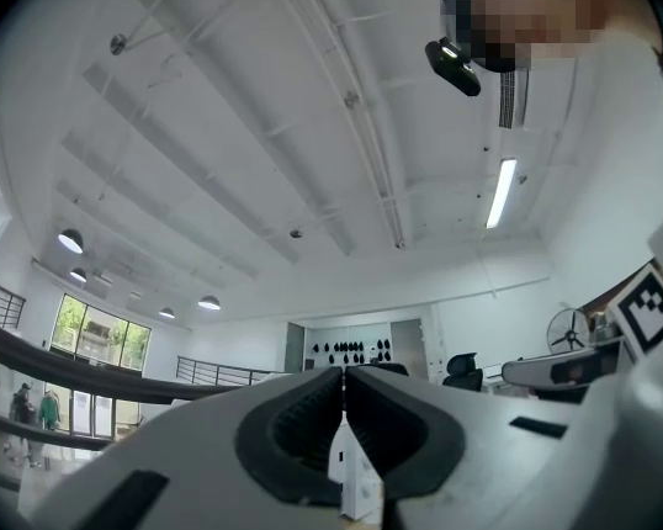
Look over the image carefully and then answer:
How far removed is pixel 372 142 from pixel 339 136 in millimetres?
445

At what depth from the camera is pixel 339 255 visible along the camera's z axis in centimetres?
449.3

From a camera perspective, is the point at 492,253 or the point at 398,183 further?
the point at 492,253

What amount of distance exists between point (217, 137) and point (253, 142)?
2.017ft

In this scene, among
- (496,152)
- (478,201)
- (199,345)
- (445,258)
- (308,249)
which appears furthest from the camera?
(199,345)

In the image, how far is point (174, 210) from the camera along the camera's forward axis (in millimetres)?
3082

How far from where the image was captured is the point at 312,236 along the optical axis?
13.014ft

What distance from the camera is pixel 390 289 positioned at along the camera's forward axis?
3.689 m

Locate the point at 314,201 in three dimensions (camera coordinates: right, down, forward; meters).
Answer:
(-0.288, -1.090, 3.102)

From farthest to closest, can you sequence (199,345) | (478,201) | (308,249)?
1. (199,345)
2. (308,249)
3. (478,201)

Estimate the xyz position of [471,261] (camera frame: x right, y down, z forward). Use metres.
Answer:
(2.791, -0.085, 3.171)

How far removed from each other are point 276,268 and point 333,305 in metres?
1.994

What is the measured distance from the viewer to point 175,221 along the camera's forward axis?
330.5 cm

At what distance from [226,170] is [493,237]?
514.2cm

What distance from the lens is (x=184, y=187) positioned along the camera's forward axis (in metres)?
2.690

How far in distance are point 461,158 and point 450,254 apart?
1.951m

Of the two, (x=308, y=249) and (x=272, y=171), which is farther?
(x=308, y=249)

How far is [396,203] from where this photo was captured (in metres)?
2.834

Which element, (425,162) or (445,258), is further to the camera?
(445,258)

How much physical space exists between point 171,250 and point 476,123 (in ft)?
21.425

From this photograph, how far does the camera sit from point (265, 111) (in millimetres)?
1859

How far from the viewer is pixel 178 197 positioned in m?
2.851

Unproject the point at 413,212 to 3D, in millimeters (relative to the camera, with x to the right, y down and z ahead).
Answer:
(1466, -956, 3116)
